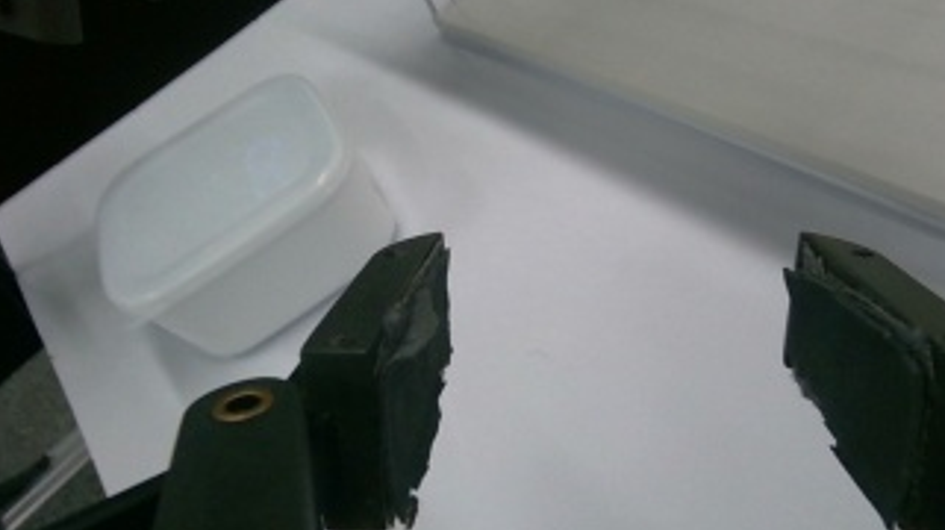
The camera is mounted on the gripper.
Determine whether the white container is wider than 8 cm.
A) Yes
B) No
A) Yes

